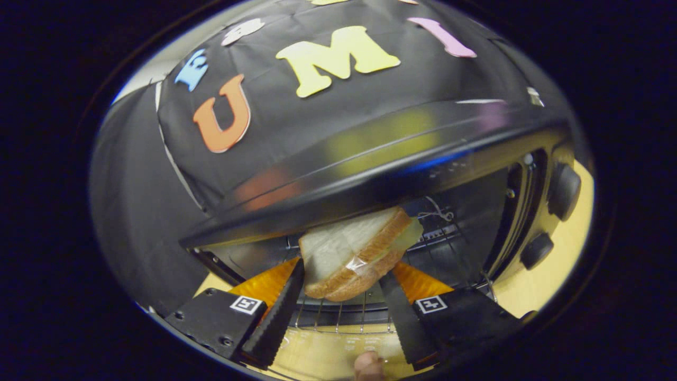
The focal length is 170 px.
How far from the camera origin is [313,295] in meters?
0.102

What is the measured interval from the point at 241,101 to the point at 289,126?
0.227 metres

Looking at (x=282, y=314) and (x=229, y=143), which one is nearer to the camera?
(x=282, y=314)

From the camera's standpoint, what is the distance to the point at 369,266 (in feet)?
0.332

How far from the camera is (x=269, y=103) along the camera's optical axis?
0.410m

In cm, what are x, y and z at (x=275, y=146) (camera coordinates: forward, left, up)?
(45.2, 19.9, 15.7)

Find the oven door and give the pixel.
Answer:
(322, 352)

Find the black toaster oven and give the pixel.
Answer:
(370, 158)

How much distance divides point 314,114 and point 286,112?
87mm

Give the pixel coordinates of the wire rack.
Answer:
[340,317]

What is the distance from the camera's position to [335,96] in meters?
0.391

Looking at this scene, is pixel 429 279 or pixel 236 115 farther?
pixel 236 115

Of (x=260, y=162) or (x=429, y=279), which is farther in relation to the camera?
(x=260, y=162)

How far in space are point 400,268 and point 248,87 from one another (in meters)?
0.655

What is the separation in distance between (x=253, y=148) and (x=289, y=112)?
0.169m

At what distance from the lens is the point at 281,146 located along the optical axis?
17.74 inches

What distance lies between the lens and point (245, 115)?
16.69 inches

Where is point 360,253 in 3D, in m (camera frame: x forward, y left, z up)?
(0.099, -0.011, -0.043)

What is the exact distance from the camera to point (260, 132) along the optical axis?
44.2 cm

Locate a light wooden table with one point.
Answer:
(534, 286)

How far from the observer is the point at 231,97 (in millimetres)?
400
